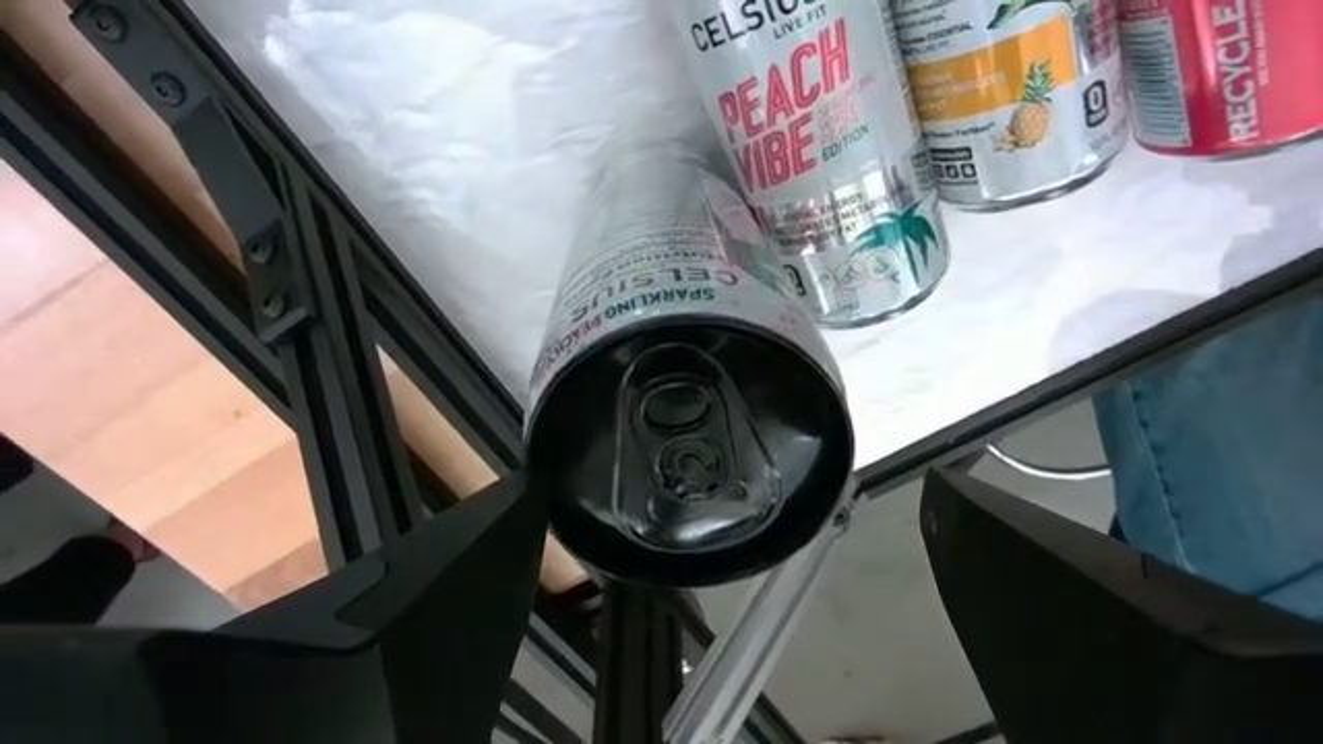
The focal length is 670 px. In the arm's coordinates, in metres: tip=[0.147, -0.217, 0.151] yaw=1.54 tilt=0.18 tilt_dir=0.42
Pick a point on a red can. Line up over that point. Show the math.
Red can: pixel (1241, 65)
Going straight down, the gripper lands at: (728, 491)
Offset right in the picture ≈ 0.155 m
Offset up in the picture ≈ 0.056 m
Picture right, in the arm's axes = (cos(yaw), sin(yaw)) = (cos(1.54), sin(1.54)) = (0.031, 1.000)
Picture up, in the arm's axes = (-sin(yaw), cos(yaw)) = (-1.000, 0.031)
Move = offset right * picture right + offset up * picture up = 0.155 * (0.031, 1.000) + 0.056 * (-1.000, 0.031) = (-0.051, 0.157) m
Goal = tip + move = (0.147, -0.217) + (-0.051, 0.157) = (0.096, -0.060) m
Distance to move = sqrt((-0.051)^2 + 0.157^2) = 0.165 m
Lined up already (within 0.02 m)? 0.165 >= 0.02, so no
